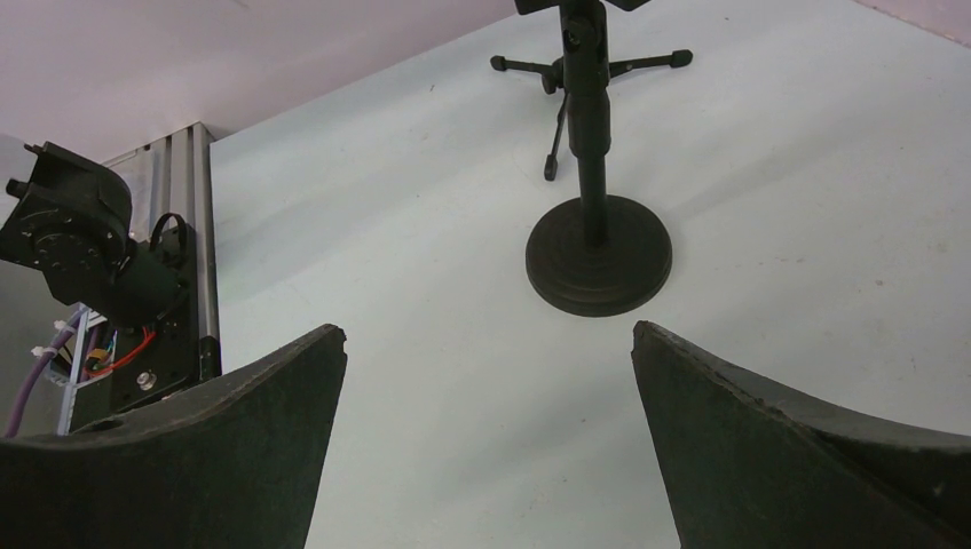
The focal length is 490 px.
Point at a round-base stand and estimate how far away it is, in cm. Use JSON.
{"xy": [598, 280], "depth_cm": 35.6}
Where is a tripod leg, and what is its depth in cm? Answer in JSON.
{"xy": [551, 166], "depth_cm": 44.3}
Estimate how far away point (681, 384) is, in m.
0.113
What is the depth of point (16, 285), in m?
0.489
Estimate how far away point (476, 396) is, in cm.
33.8
